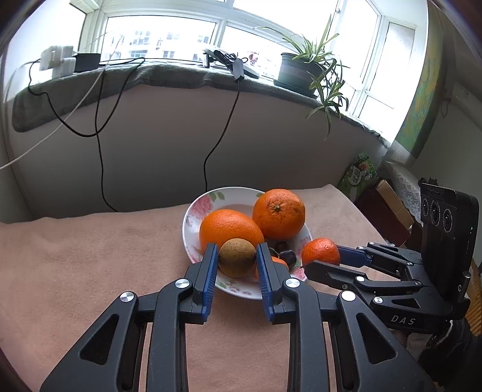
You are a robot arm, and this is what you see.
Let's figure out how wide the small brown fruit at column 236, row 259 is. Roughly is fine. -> 24 mm
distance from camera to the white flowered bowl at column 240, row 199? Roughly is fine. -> 289 mm
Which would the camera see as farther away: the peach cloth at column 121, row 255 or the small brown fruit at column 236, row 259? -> the peach cloth
